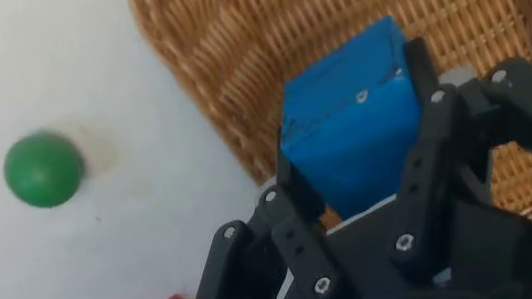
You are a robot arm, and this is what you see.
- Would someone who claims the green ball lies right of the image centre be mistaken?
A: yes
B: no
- A: yes
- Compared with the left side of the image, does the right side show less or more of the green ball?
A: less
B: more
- A: less
